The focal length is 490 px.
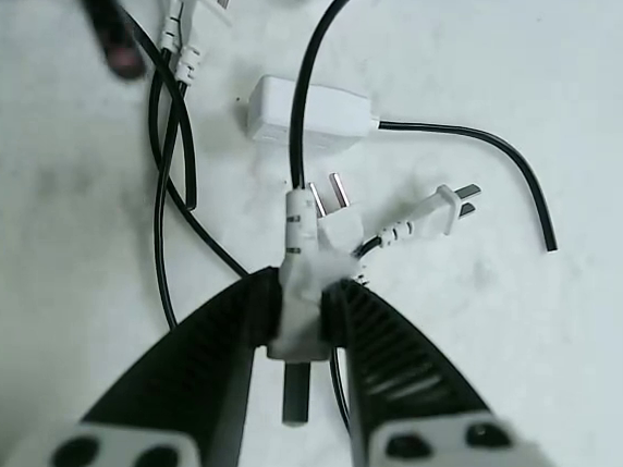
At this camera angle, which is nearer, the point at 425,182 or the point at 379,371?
the point at 379,371

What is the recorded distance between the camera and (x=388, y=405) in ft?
0.282

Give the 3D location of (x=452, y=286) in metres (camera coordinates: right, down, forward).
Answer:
(0.066, 0.025, 0.228)

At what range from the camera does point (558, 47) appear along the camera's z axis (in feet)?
0.872

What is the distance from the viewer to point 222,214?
0.212m

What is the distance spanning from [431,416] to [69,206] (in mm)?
172

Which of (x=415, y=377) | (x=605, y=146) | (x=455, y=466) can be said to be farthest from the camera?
(x=605, y=146)

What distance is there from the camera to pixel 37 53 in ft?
0.688

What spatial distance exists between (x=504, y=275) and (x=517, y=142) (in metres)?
0.071

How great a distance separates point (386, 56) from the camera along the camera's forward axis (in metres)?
0.243

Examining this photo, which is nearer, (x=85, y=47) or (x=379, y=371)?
(x=379, y=371)

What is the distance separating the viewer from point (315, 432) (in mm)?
204

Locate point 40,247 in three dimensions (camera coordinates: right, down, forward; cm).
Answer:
(-10.5, 0.5, 19.6)

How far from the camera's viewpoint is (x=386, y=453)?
0.242ft

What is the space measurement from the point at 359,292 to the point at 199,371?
0.049 metres

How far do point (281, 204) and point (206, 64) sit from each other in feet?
0.238

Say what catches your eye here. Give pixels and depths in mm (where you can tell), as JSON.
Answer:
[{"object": "white socket block", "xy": [312, 112]}, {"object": "white two-prong plug", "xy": [305, 255], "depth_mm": 134}]

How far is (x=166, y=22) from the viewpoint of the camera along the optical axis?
21.9cm
